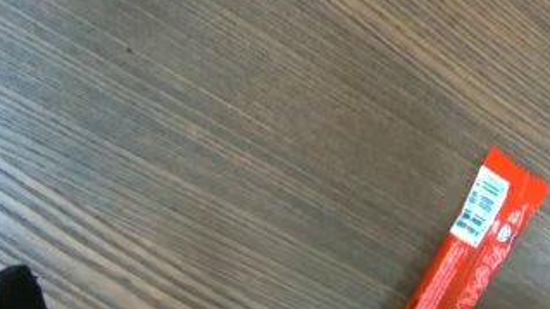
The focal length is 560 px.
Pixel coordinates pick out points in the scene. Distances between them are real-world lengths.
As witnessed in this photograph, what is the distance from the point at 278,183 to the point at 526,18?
0.131m

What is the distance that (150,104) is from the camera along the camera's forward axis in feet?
0.735

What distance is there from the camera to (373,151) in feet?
0.784

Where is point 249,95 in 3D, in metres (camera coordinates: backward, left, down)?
(-0.228, 0.010, -0.024)

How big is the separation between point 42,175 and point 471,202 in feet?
0.585

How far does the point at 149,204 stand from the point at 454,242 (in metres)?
0.131

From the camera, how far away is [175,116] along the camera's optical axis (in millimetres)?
226

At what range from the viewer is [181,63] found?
0.728 feet

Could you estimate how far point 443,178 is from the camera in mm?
246

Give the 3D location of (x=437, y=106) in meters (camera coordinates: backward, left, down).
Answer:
(-0.238, -0.071, -0.021)

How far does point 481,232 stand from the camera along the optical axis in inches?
9.68

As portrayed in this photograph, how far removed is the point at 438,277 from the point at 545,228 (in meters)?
0.059

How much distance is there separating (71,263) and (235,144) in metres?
0.079

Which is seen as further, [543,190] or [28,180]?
[543,190]

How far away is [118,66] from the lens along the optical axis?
0.220 meters

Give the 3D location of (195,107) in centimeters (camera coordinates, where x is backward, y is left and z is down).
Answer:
(-22.6, 3.1, -1.9)

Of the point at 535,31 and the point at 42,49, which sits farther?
the point at 535,31

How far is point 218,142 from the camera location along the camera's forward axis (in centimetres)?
23.0

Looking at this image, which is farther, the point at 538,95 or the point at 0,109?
the point at 538,95

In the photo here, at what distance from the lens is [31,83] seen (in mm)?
217

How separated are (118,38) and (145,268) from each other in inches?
3.65
